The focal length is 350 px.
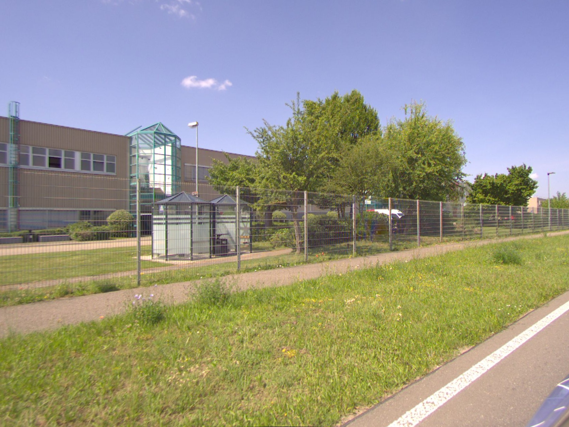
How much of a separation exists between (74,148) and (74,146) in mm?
238

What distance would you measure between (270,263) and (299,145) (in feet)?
12.3

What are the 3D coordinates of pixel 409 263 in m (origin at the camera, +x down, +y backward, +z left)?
(1.36, -9.96, -3.52)

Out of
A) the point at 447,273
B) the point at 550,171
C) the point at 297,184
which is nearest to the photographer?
the point at 447,273

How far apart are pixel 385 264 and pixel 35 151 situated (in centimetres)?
3443

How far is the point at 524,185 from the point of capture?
45.0m

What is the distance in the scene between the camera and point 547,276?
26.0 ft

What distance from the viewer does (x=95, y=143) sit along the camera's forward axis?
35.3 metres

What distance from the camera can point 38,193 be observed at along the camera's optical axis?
3190 centimetres

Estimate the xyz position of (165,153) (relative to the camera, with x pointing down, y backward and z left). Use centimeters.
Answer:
(-692, -4222, 1424)

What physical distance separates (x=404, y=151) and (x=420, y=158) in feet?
3.04

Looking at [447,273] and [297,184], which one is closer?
[447,273]

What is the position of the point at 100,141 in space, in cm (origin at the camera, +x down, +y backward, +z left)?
(-697, -3570, 1863)

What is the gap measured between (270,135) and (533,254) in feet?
32.4

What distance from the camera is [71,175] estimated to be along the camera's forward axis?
111ft

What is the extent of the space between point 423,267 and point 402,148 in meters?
11.4

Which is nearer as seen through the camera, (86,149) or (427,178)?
(427,178)

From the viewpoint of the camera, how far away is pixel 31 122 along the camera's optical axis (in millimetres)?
31617

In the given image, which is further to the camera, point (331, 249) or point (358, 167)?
point (358, 167)

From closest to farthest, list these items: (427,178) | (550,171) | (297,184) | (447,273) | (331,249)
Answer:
(447,273) → (297,184) → (331,249) → (427,178) → (550,171)

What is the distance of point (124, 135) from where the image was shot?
122ft

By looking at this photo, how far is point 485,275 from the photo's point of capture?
788 cm

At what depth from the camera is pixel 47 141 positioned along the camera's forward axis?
32477 mm
